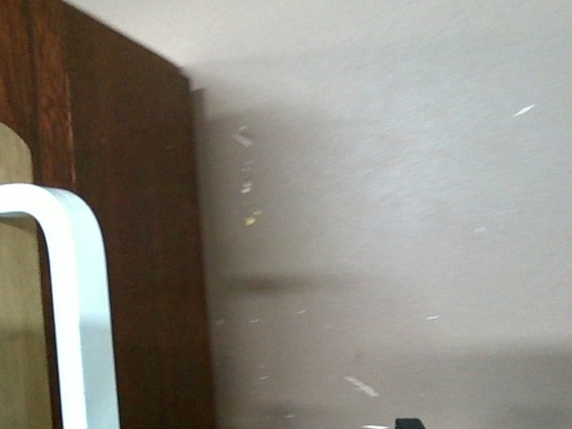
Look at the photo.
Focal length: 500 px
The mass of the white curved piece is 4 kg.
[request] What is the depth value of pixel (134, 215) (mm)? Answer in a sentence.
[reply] Its depth is about 237 mm.
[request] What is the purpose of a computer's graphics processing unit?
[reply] A graphics processing unit performs many calculations in parallel, chiefly to render images and video.
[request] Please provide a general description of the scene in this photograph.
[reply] The photograph shows a plain, greyish surface marked with scattered pale flecks. Dark brown wood and a curved, pale object occupy the left side. A small part of a black object appears at the bottom edge.
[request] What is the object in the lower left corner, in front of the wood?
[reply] It is a smooth, white, curved piece that resembles a handle or part of a frame.
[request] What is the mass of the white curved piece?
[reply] 4 kg
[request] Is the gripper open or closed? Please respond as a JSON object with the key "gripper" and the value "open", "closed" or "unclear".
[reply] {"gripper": "unclear"}
